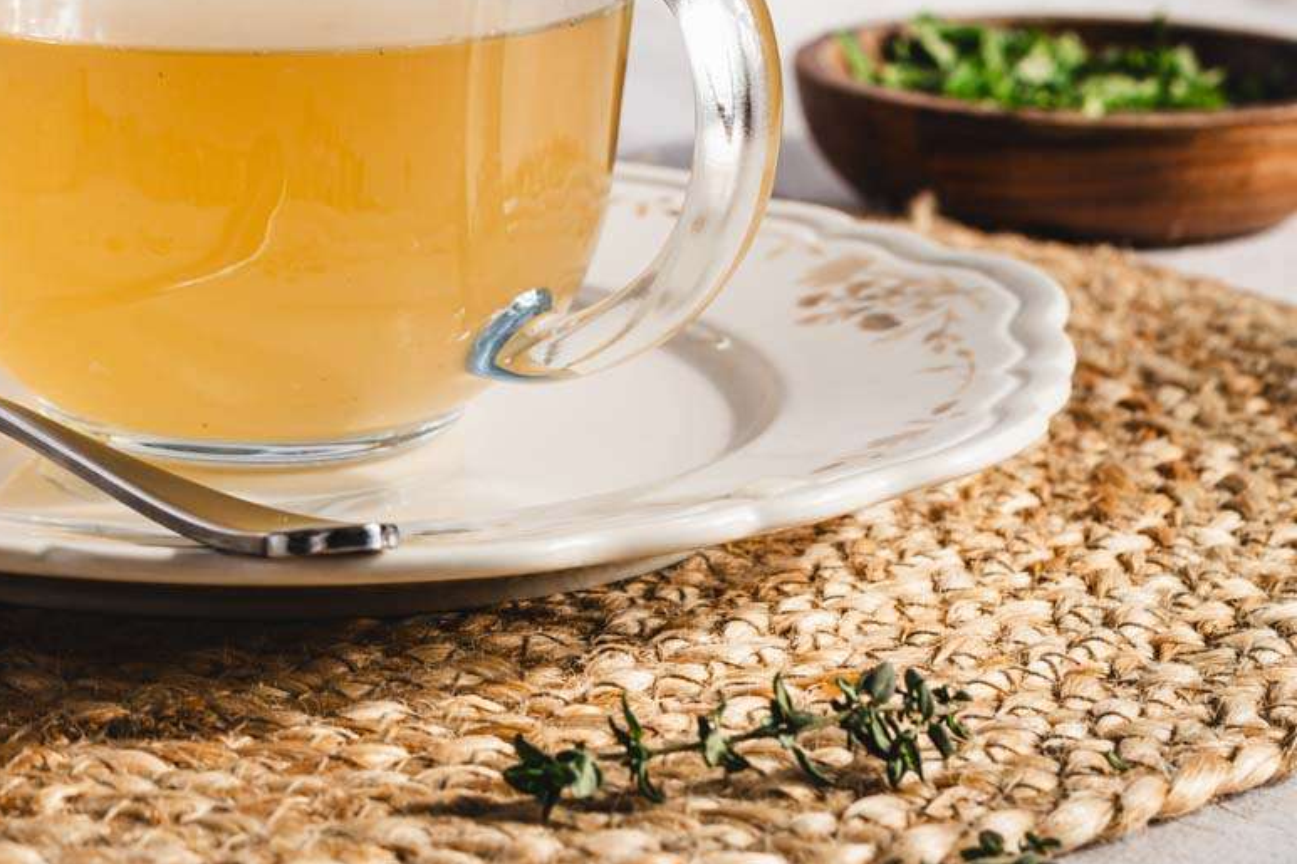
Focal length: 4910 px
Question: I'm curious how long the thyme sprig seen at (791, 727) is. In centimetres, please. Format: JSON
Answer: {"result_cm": 5.4}

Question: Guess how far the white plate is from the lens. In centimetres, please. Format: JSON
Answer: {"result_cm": 63.2}

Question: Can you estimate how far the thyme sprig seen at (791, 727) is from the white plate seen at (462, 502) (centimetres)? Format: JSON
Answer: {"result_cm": 6.5}

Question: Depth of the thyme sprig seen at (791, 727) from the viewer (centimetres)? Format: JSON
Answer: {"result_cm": 58.3}

